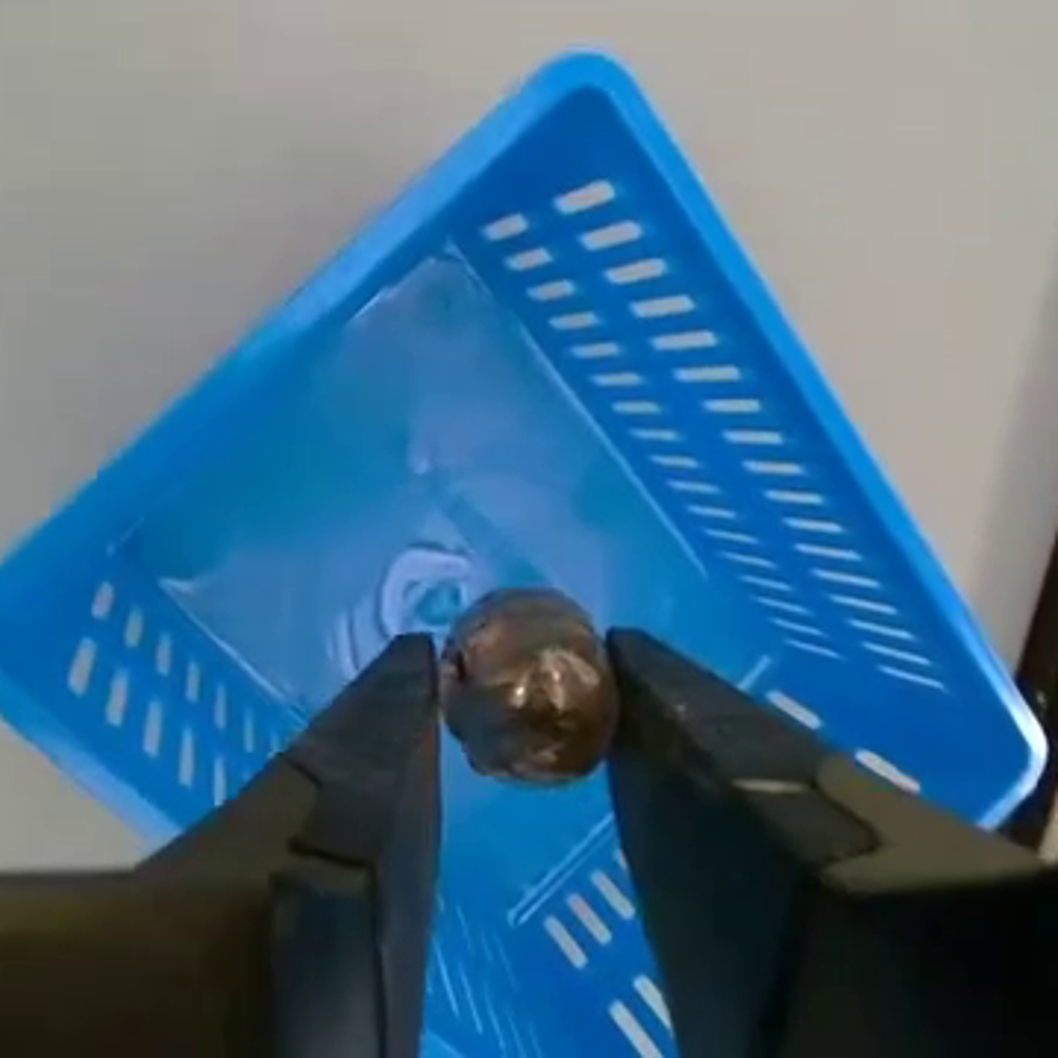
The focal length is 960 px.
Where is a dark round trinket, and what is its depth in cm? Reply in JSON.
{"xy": [521, 686], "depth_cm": 9.4}
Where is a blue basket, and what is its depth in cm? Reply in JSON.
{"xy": [665, 351], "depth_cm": 15.8}
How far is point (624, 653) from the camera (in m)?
0.10
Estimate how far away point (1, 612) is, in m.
0.11
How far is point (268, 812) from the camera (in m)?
0.07
